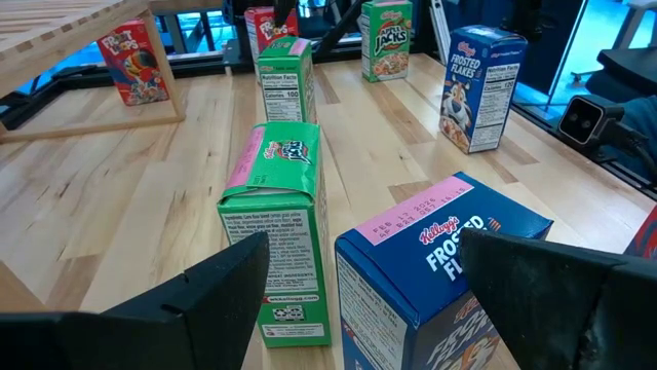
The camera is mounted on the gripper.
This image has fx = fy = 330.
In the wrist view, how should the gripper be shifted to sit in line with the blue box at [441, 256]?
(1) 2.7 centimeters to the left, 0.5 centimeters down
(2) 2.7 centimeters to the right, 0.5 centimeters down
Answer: 2
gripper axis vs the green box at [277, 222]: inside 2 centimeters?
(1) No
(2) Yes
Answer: 1
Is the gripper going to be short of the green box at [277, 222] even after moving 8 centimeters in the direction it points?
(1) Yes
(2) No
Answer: 2
